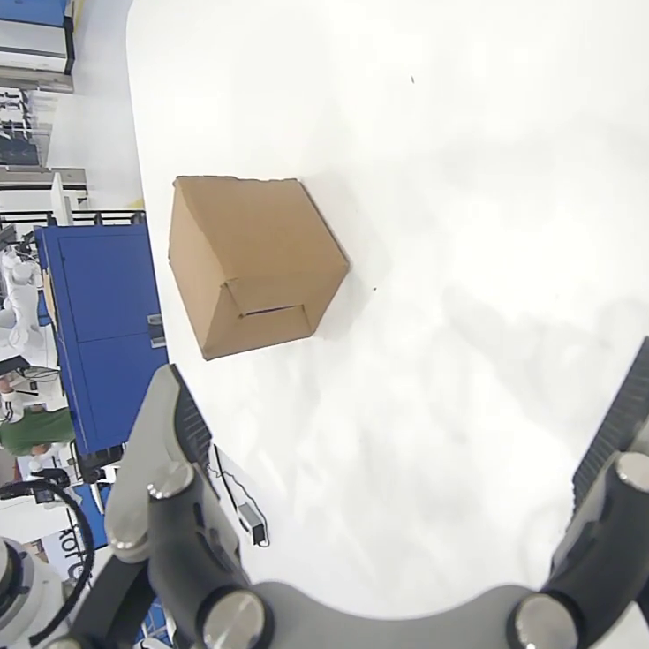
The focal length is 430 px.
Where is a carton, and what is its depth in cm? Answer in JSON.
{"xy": [253, 265], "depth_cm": 22.9}
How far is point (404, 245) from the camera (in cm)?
22.7
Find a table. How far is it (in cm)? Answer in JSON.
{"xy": [514, 70], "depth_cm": 16.4}
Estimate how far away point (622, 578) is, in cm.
6.4
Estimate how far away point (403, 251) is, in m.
0.23
